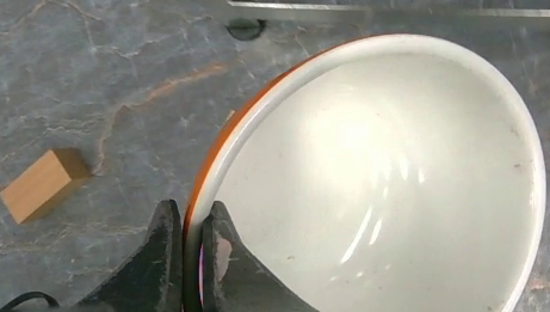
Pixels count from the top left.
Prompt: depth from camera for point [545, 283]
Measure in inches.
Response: Around 11.2 inches

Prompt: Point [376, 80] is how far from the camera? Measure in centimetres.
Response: Around 16.2 centimetres

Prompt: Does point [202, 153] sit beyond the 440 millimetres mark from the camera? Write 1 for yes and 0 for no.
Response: 0

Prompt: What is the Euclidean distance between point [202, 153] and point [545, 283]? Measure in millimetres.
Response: Around 196 millimetres

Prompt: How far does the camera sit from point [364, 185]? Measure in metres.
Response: Around 0.184 metres

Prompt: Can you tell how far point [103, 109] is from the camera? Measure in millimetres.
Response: Around 323 millimetres

